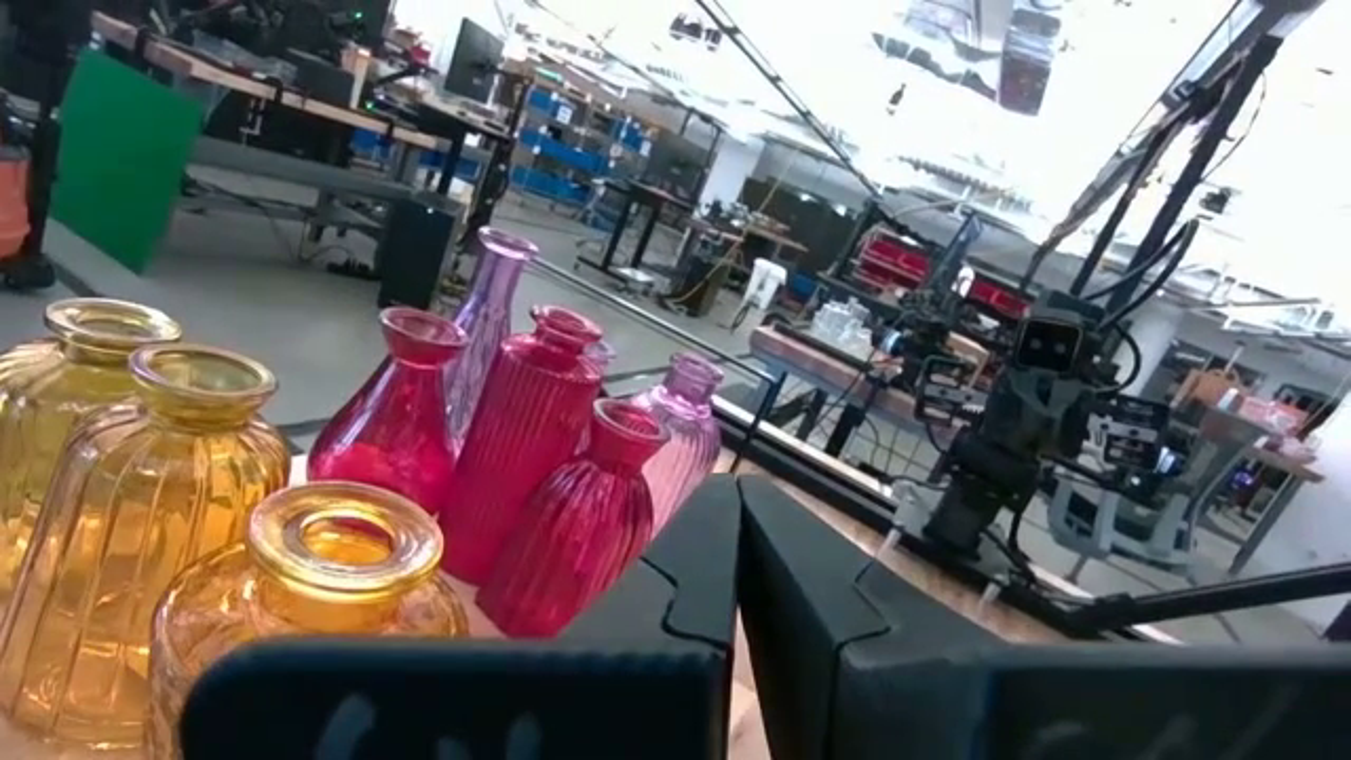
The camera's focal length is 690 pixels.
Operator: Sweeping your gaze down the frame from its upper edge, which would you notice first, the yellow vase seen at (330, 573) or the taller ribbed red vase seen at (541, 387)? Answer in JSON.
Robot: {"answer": "the taller ribbed red vase"}
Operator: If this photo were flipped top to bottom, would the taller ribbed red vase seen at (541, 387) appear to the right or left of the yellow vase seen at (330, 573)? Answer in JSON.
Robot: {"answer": "right"}
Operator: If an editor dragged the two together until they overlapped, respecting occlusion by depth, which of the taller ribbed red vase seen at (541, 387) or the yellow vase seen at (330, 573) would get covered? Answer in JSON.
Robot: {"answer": "the taller ribbed red vase"}
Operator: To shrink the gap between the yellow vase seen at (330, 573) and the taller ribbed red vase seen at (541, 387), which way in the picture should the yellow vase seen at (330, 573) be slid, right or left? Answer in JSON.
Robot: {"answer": "right"}
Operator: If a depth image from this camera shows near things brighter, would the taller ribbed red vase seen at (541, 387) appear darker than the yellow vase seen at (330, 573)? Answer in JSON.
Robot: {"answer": "yes"}
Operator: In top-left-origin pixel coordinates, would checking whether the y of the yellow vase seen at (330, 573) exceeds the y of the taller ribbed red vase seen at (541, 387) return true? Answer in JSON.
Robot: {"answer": "yes"}
